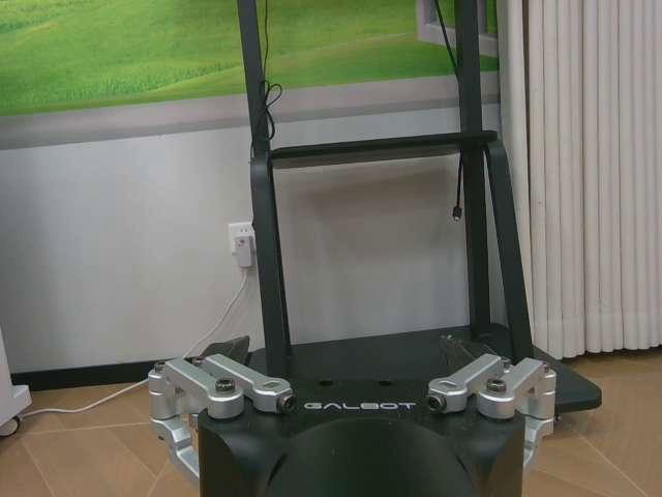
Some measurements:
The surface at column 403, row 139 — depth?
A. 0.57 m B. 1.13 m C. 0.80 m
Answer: C
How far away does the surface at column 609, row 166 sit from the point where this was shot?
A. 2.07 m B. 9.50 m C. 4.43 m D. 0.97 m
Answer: D
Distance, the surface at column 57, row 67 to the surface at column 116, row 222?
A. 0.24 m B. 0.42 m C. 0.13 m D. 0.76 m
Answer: B
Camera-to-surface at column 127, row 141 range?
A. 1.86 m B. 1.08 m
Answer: B
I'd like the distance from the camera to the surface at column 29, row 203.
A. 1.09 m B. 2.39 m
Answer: A
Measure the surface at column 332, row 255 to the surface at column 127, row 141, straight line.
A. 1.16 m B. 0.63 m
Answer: B
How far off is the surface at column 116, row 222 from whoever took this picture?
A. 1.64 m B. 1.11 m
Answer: B
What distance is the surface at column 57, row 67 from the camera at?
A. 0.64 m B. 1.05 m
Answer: B
